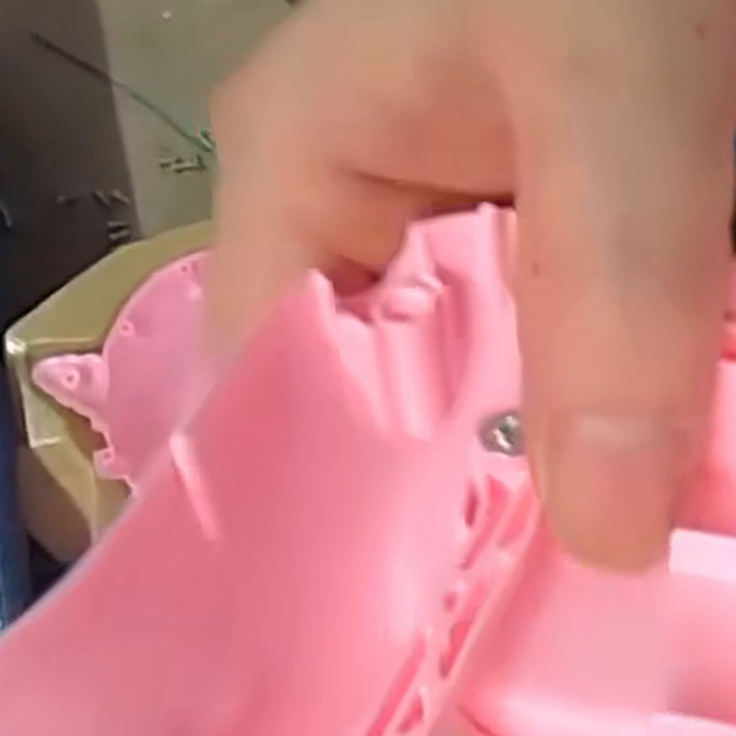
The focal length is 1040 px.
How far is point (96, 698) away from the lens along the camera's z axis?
92mm

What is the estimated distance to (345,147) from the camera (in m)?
0.109

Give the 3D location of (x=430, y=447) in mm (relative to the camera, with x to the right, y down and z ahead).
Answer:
(8, 9, 123)

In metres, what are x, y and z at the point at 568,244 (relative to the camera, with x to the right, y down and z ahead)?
(0.019, -0.012, 0.093)

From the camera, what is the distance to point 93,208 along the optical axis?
1.067 ft

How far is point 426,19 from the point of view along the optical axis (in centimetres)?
10.5

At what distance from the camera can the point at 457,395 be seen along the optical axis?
0.124 metres

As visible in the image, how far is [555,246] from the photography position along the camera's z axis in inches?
3.72

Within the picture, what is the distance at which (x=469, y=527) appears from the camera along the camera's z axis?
0.353 feet

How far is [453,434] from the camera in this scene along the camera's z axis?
0.407ft

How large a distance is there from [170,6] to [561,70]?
27.2cm

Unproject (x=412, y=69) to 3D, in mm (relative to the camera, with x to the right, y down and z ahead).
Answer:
(5, -32, 106)

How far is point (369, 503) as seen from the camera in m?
0.117
